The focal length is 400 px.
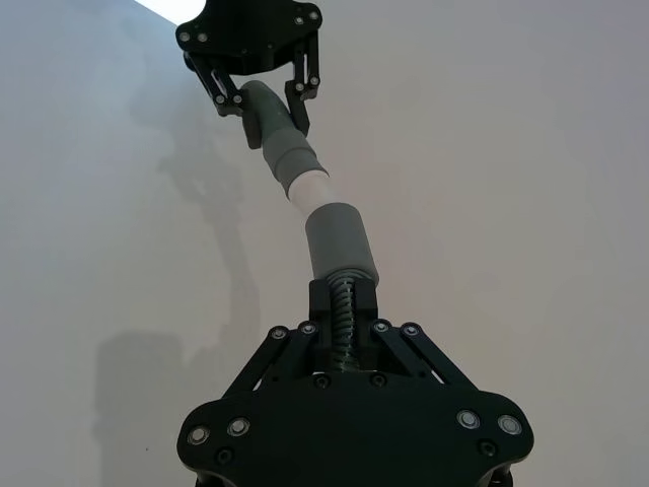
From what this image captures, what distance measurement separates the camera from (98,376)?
249 millimetres

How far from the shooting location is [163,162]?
36.6 centimetres

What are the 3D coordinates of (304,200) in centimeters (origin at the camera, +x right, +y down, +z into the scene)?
(-1.1, -2.1, 19.4)

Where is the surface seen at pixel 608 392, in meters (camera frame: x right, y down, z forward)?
(0.248, 0.131, 0.346)

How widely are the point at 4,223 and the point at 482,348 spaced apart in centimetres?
38.3

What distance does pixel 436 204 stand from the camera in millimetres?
415

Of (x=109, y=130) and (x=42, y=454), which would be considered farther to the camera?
(x=109, y=130)

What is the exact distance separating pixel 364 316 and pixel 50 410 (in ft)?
0.636

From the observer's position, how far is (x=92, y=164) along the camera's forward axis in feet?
1.085

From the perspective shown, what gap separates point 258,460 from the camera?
0.100 meters

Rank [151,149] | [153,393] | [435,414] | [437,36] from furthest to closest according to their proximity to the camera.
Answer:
1. [437,36]
2. [151,149]
3. [153,393]
4. [435,414]

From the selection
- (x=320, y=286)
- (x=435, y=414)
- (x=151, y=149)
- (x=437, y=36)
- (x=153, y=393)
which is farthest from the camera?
(x=437, y=36)

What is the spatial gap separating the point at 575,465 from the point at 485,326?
5.14 inches

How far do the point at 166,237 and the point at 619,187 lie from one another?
1.534 feet

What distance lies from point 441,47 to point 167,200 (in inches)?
15.08

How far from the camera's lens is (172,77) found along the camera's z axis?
0.419m

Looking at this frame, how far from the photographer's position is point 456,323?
14.28 inches

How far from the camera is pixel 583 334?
1.196ft

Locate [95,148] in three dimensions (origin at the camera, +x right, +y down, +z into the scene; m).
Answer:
(-0.199, -0.082, 0.341)

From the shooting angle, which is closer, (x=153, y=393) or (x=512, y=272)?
(x=153, y=393)

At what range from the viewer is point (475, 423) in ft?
0.354

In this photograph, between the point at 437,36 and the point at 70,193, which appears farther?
the point at 437,36

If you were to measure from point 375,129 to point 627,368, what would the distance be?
335mm
